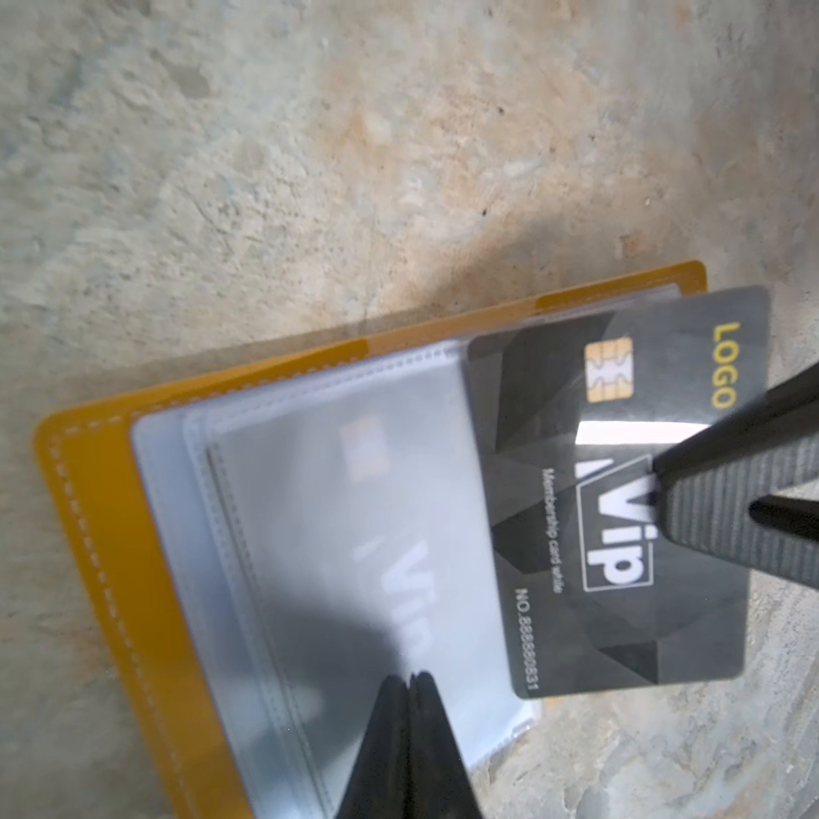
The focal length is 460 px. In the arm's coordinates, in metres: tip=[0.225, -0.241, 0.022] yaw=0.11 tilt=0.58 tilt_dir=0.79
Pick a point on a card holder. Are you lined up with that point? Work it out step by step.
Card holder: pixel (92, 510)
Where the gripper would land: (397, 672)
Gap right in the image ≈ -0.053 m
Gap up in the image ≈ 0.041 m
Image right, in the arm's axes = (cos(yaw), sin(yaw)) = (cos(0.11), sin(0.11)) = (0.994, 0.110)
Image up, in the arm's axes = (-sin(yaw), cos(yaw)) = (-0.110, 0.994)
Move = gap right × image right + gap up × image up = -0.053 × (0.994, 0.110) + 0.041 × (-0.110, 0.994) = (-0.057, 0.035) m
Target = tip + move = (0.225, -0.241) + (-0.057, 0.035) = (0.168, -0.206) m
Distance to move = √((-0.057)² + 0.035²) = 0.067 m
Lined up (within 0.02 m)? 0.067 ≥ 0.02, so no
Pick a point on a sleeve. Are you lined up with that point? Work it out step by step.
Sleeve: pixel (404, 587)
Where the gripper would land: (397, 672)
Gap right in the image ≈ 0.002 m
Gap up in the image ≈ 0.019 m
Image right, in the arm's axes = (cos(yaw), sin(yaw)) = (cos(0.11), sin(0.11)) = (0.994, 0.110)
Image up, in the arm's axes = (-sin(yaw), cos(yaw)) = (-0.110, 0.994)
Move = gap right × image right + gap up × image up = 0.002 × (0.994, 0.110) + 0.019 × (-0.110, 0.994) = (0.000, 0.019) m
Target = tip + move = (0.225, -0.241) + (0.000, 0.019) = (0.225, -0.222) m
Distance to move = √(0.000² + 0.019²) = 0.019 m
Lined up (within 0.02 m)? 0.019 < 0.02, so yes
